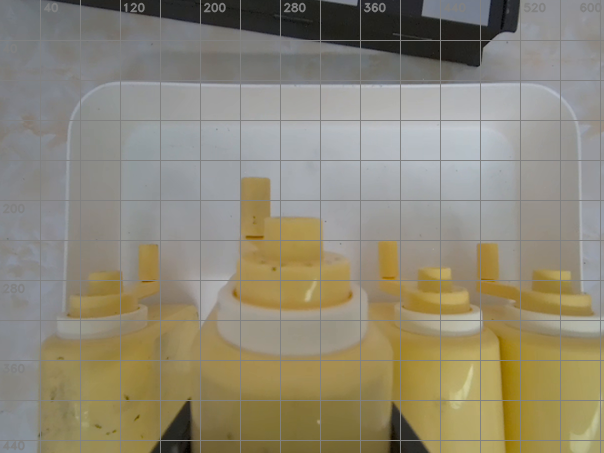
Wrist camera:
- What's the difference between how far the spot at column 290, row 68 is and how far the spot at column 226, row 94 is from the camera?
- 3.7 centimetres.
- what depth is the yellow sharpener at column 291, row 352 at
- 6.3 centimetres.
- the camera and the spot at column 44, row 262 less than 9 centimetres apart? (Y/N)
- N.
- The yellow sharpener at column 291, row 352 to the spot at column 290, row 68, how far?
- 19.5 centimetres.
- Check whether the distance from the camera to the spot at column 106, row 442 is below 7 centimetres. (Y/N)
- N.
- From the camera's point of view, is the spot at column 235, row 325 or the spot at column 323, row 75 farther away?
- The spot at column 323, row 75.
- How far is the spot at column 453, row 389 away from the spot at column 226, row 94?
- 16.7 centimetres.
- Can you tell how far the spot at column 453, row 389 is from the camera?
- 12.5 centimetres.
